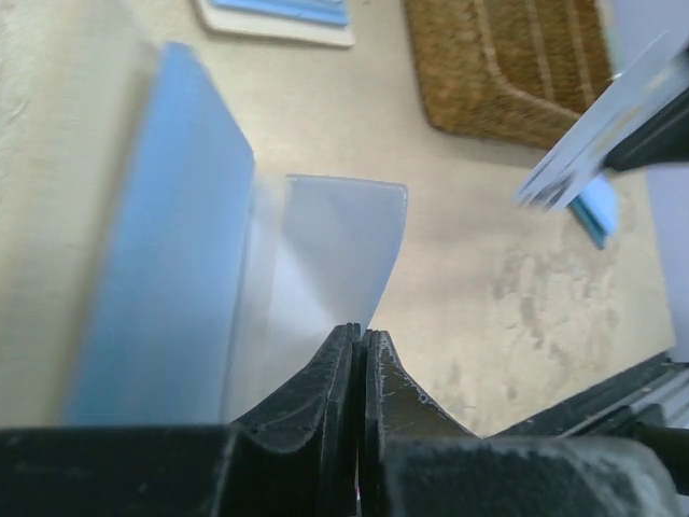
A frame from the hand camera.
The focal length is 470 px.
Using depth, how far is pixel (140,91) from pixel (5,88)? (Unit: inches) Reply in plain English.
Straight-line distance, pixel (140,91) to pixel (5,88): 1.9 in.
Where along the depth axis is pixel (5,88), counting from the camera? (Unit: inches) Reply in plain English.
Looking through the camera, pixel (5,88) is about 7.3 in away.
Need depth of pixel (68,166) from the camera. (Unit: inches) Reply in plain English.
Pixel (68,166) appears at a camera distance of 7.6 in.
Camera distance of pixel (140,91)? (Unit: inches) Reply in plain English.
The camera sees pixel (140,91) at a depth of 8.5 in.
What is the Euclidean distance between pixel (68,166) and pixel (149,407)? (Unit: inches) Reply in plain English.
The segment joining pixel (68,166) and pixel (149,407) has a length of 4.0 in.
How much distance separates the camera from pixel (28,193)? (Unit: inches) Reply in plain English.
From the viewpoint of this photo, pixel (28,193) is 7.2 in away.
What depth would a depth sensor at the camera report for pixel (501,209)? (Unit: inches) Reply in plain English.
The depth of pixel (501,209) is 15.3 in.
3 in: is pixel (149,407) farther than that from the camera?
Yep
